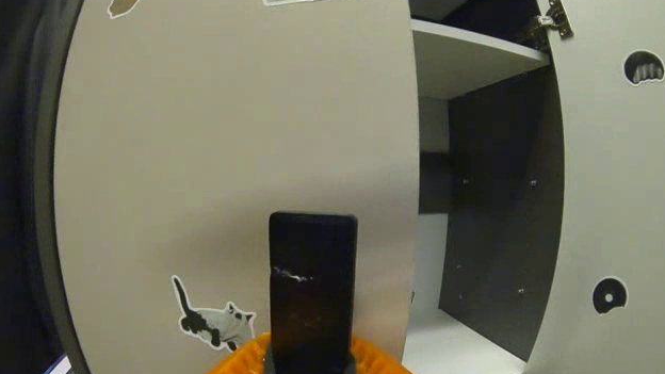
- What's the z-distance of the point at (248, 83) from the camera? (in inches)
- 6.0 in
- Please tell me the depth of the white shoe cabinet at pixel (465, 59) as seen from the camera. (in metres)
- 0.363 m
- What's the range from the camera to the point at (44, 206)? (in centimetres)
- 18.5 cm
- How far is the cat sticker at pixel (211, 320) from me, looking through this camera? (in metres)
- 0.163 m
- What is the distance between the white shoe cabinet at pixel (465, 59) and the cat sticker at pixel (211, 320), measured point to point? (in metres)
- 0.396 m
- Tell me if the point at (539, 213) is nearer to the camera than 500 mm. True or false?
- true
